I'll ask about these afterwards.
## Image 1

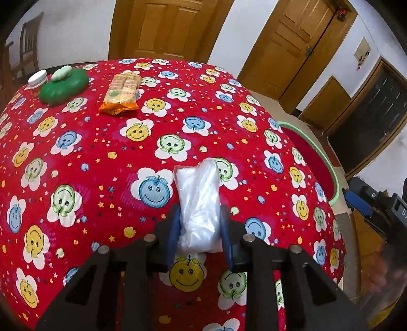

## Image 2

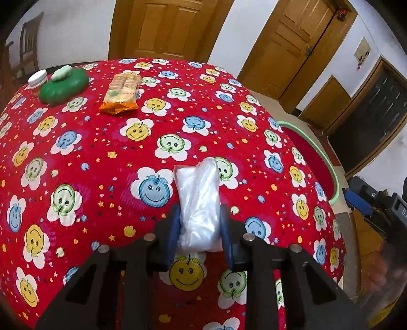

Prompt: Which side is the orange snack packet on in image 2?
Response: Left.

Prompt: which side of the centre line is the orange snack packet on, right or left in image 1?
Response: Left.

